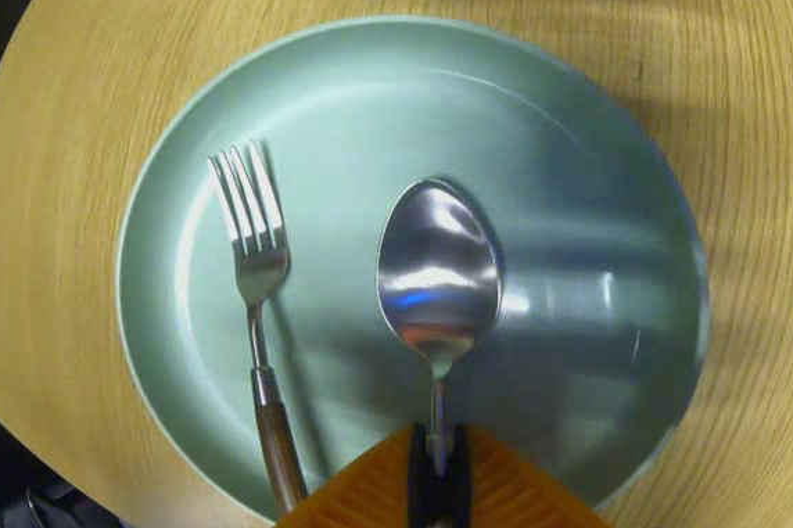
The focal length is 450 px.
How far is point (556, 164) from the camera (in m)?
0.14
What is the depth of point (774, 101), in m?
0.14
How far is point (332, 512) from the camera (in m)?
0.09
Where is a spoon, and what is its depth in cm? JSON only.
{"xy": [438, 287], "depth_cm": 14.8}
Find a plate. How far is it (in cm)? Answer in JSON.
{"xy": [390, 100], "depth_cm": 15.6}
